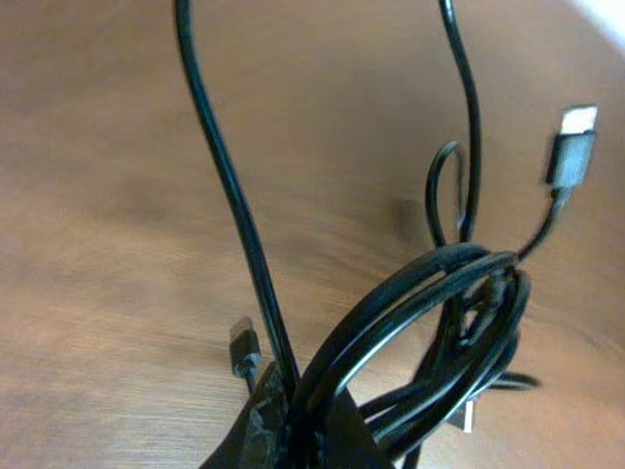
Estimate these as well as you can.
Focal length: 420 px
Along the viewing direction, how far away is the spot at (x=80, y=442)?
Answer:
8.8 inches
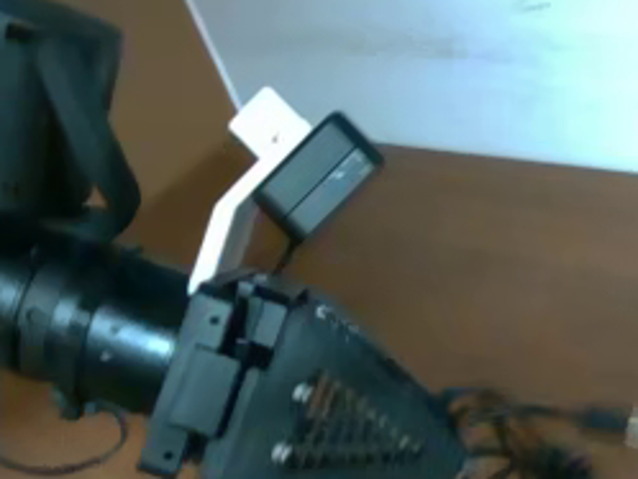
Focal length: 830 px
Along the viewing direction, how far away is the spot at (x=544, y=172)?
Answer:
34.0 inches
